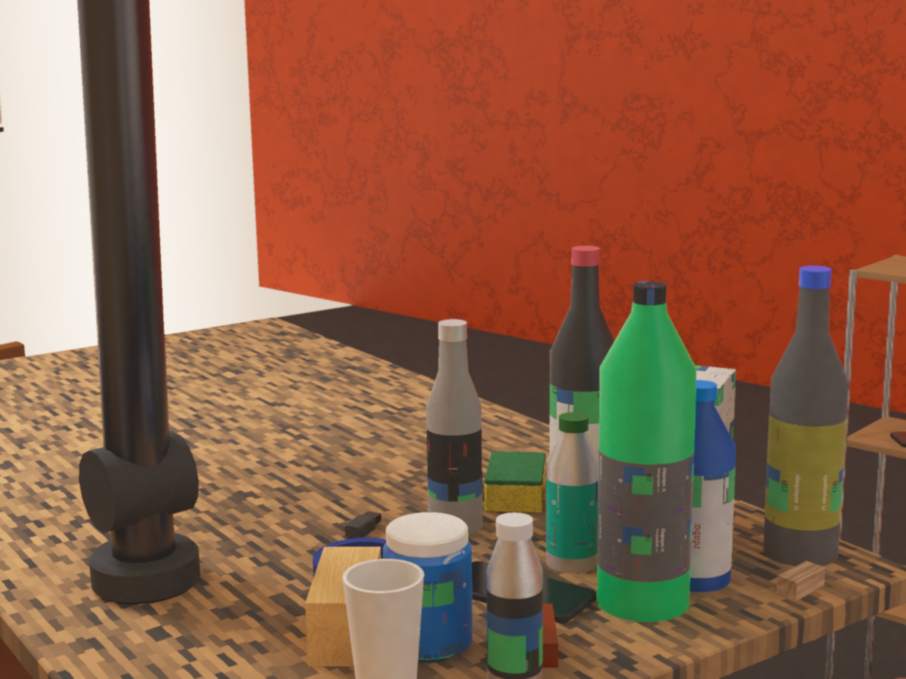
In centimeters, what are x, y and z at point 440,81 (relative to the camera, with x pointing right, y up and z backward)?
(-5.4, 111.7, -573.0)

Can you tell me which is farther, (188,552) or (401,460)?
(401,460)

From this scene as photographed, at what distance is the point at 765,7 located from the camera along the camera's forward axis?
465.5 cm

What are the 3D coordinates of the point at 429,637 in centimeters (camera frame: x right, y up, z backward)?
(-2.0, -25.8, -115.0)

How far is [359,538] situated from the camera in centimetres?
137.5

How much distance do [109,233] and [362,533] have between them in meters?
0.44

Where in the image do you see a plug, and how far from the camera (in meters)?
[362, 524], 1.433 meters

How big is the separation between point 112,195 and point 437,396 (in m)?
0.41

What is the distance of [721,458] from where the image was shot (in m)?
1.26

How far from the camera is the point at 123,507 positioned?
4.122ft

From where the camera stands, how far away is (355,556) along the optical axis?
124.1 cm

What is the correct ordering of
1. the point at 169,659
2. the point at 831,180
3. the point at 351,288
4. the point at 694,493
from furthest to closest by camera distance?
the point at 351,288 → the point at 831,180 → the point at 694,493 → the point at 169,659

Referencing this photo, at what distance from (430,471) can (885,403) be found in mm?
1359

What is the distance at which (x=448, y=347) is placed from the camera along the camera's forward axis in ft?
4.60

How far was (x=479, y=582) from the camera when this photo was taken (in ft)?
4.27

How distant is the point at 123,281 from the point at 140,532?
25.1 centimetres

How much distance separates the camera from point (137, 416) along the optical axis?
1256mm

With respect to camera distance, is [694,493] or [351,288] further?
[351,288]
